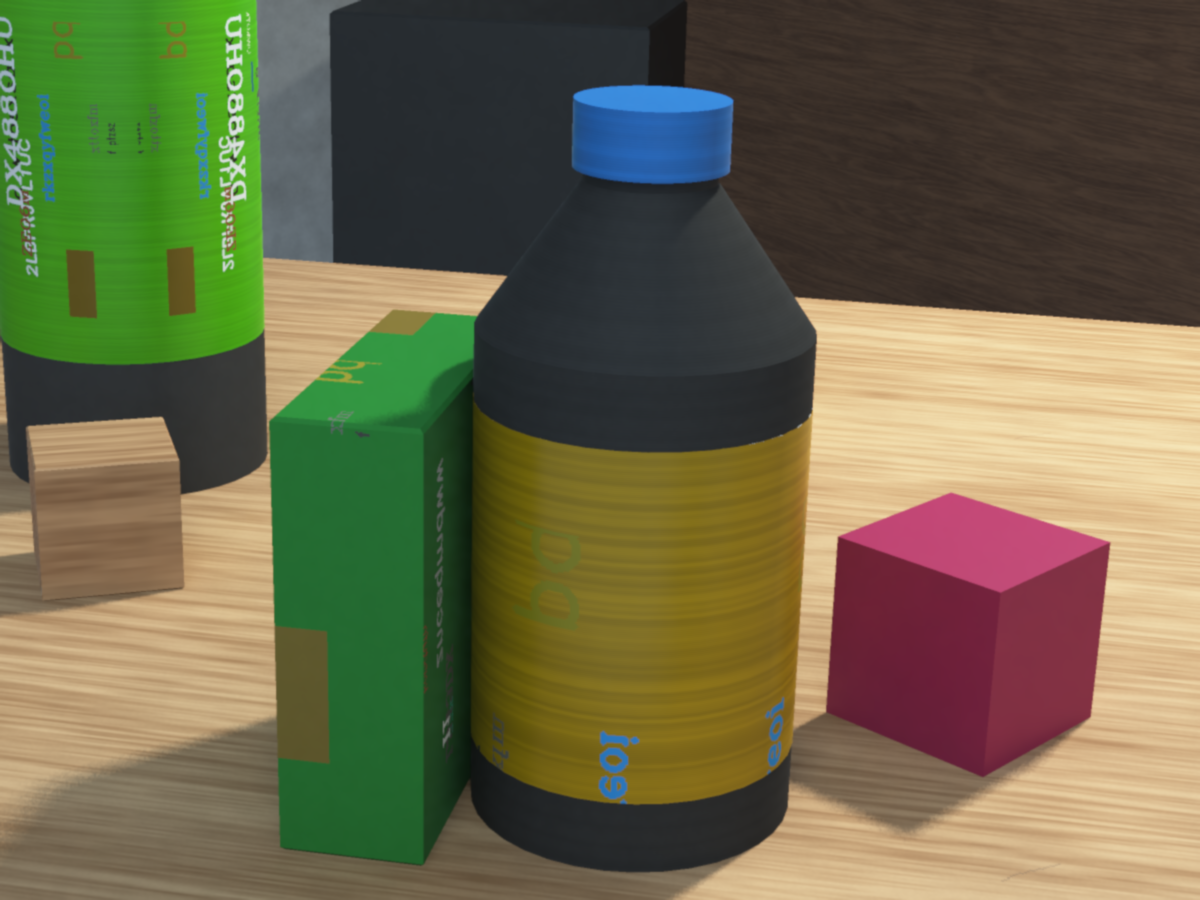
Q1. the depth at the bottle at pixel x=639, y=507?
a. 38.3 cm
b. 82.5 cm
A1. a.

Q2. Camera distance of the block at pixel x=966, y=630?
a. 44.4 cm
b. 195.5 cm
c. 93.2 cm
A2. a.

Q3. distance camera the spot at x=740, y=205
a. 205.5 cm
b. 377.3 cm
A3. b.

